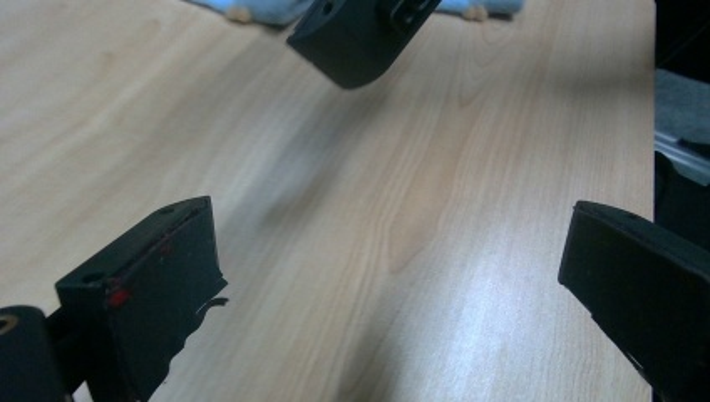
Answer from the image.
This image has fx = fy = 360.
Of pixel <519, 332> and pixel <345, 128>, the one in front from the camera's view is pixel <519, 332>.
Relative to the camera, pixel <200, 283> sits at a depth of 0.073 m.
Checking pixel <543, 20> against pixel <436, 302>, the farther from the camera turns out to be pixel <543, 20>.
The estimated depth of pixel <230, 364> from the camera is 0.151 m.
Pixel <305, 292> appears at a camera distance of 0.169 m.
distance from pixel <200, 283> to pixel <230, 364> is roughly 0.096 m
